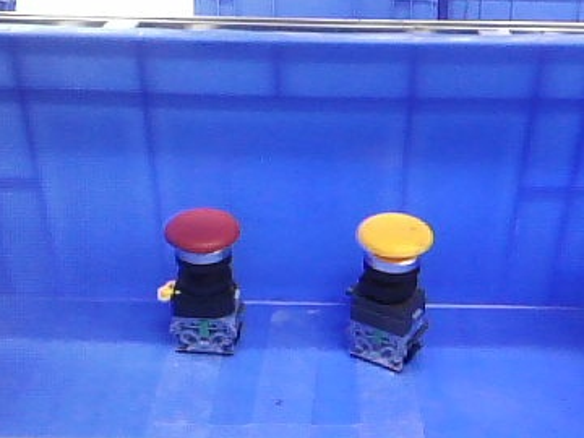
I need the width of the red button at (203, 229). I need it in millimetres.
about 37 mm

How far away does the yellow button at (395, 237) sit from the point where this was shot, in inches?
about 15.1 in

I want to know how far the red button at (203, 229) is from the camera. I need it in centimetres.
about 39.5 cm

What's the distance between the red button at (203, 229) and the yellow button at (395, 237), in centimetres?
about 9.5 cm

